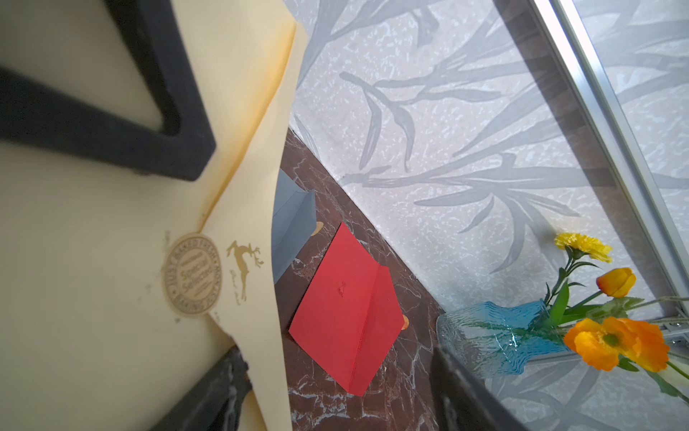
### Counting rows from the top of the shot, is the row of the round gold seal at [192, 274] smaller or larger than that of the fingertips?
smaller

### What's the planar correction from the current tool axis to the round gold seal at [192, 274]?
0.052 m left, 0.033 m up

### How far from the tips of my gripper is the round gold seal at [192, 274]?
0.062 m

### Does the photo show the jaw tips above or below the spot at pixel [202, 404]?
above

